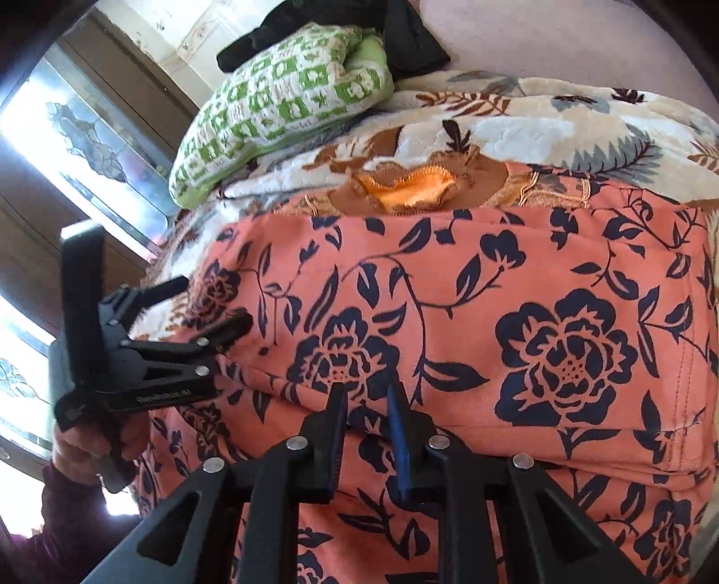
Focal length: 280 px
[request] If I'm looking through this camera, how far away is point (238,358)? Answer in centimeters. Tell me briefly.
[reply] The range from the camera to point (238,358) is 19.0 cm.
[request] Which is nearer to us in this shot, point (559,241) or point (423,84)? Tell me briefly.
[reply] Between point (559,241) and point (423,84), the one that comes first in depth is point (559,241).
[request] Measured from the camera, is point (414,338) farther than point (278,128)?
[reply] no
